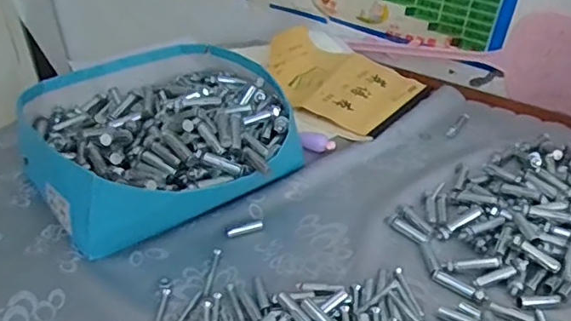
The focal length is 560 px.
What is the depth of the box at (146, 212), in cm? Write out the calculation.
Endpoints: (33, 185), (274, 80)
Actual size: about 30.6 cm
Size in pixels = sqrt((274 - 33)^2 + (185 - 80)^2) = 263 px
Depth = focal length * actual size / size in pixels = 560 * 30.6 / 263 = 65.2 cm
